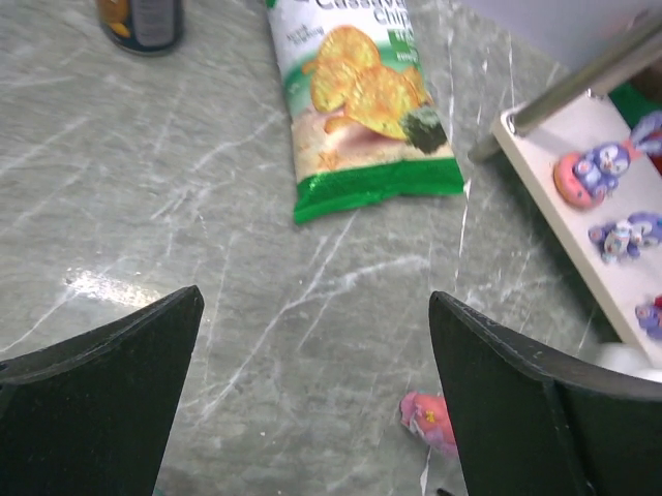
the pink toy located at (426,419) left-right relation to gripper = right
